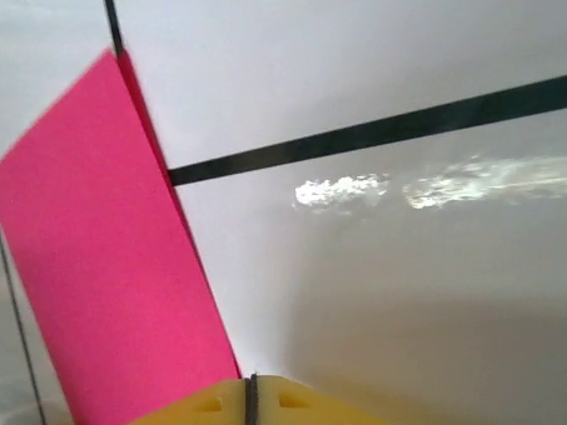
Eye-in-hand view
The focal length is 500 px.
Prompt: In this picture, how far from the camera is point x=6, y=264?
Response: I'd say 7.1 inches.

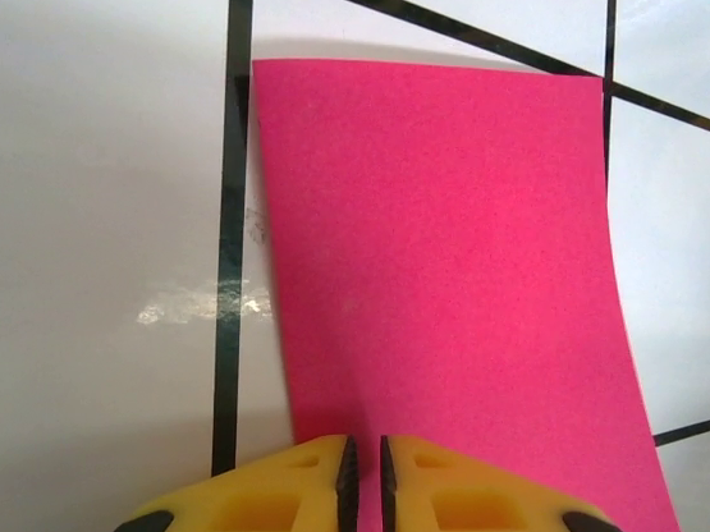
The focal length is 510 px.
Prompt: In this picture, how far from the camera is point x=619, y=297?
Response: I'd say 5.5 inches.

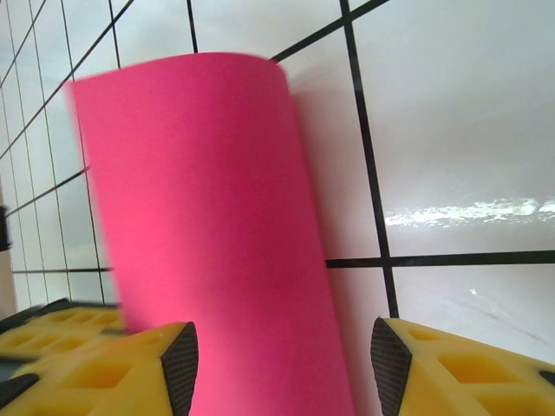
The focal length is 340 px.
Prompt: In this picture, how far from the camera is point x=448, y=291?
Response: I'd say 4.8 inches.

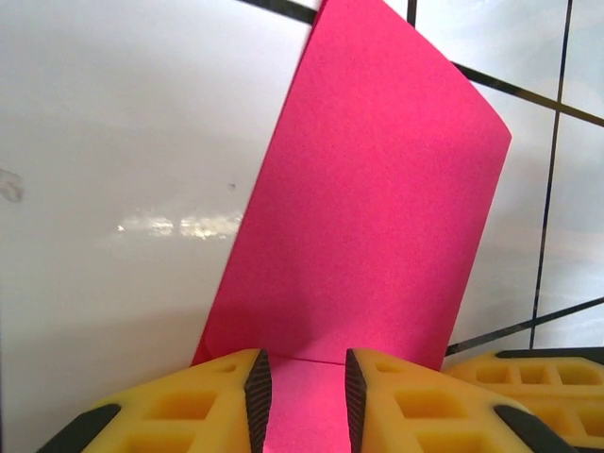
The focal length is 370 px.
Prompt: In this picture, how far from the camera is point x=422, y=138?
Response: I'd say 4.7 inches.

